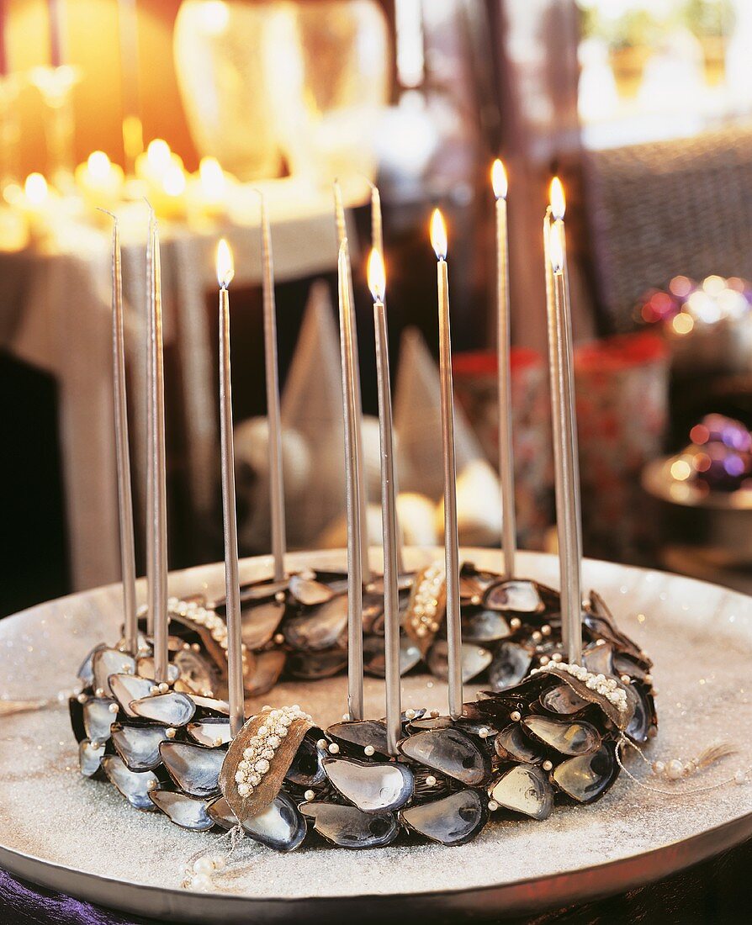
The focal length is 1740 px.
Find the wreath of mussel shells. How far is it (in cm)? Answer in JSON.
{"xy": [352, 762], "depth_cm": 98.3}
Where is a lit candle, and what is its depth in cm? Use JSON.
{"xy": [449, 468], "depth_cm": 98.1}
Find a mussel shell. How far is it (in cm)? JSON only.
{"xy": [352, 825], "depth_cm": 97.1}
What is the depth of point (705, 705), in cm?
114.3
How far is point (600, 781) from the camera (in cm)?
102.1
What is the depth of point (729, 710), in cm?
113.1
